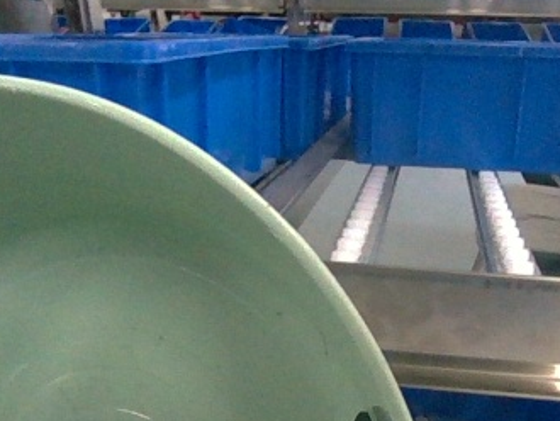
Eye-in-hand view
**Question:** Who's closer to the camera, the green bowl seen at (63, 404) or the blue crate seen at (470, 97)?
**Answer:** the green bowl

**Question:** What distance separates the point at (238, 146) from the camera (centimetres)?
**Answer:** 73.5 cm

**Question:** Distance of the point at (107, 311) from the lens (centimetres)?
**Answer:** 11.4 cm

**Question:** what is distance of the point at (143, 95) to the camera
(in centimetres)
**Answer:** 51.9 cm

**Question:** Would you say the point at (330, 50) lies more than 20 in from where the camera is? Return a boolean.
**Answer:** true

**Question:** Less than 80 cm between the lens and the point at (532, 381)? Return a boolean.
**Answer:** true

